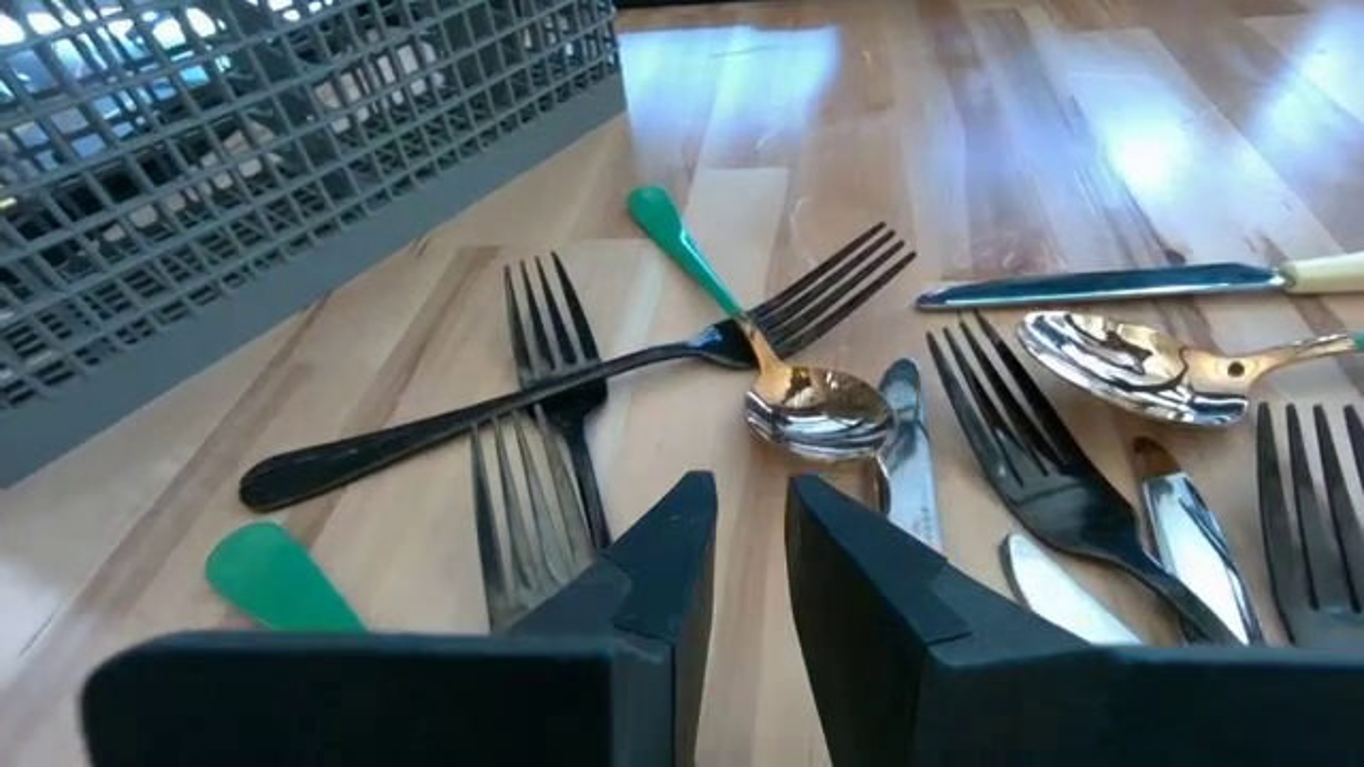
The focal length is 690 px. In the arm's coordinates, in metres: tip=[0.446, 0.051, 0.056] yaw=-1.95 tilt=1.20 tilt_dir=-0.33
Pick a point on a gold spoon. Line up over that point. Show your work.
Gold spoon: pixel (821, 405)
Spot straight below the gripper: (770, 680)
Offset right in the image ≈ 0.020 m
Offset up in the image ≈ 0.068 m
Image right, in the arm's axes = (cos(yaw), sin(yaw)) = (cos(-1.95), sin(-1.95)) = (-0.370, -0.929)
Image up, in the arm's axes = (-sin(yaw), cos(yaw)) = (0.929, -0.370)
Move = offset right * image right + offset up * image up = 0.020 * (-0.370, -0.929) + 0.068 * (0.929, -0.370) = (0.056, -0.044) m
New position = tip + move = (0.446, 0.051) + (0.056, -0.044) = (0.502, 0.007) m
Distance to move = sqrt(0.056^2 + (-0.044)^2) = 0.071 m
Lined up already (within 0.02 m)? 0.071 >= 0.02, so no
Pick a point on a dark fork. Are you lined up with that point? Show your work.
Dark fork: pixel (572, 388)
Spot straight below the gripper: (770, 680)
Offset right in the image ≈ -0.053 m
Offset up in the image ≈ 0.093 m
Image right, in the arm's axes = (cos(yaw), sin(yaw)) = (cos(-1.95), sin(-1.95)) = (-0.370, -0.929)
Image up, in the arm's axes = (-sin(yaw), cos(yaw)) = (0.929, -0.370)
Move = offset right * image right + offset up * image up = -0.053 * (-0.370, -0.929) + 0.093 * (0.929, -0.370) = (0.106, 0.015) m
New position = tip + move = (0.446, 0.051) + (0.106, 0.015) = (0.552, 0.066) m
Distance to move = sqrt(0.106^2 + 0.015^2) = 0.107 m
Lined up (within 0.02 m)? 0.107 >= 0.02, so no
